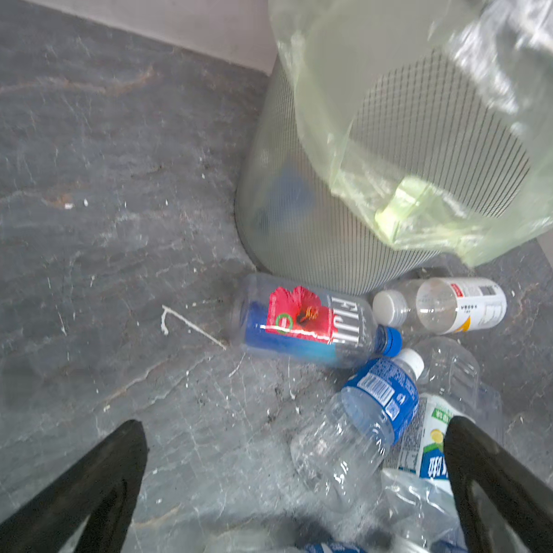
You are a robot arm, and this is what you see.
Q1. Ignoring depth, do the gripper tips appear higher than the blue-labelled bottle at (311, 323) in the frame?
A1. no

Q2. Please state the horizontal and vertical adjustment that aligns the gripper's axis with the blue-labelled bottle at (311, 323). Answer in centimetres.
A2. right: 1.3, down: 7.7

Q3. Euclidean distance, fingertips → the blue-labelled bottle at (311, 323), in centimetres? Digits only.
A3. 17.7

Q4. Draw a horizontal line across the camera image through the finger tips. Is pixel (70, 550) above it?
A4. no

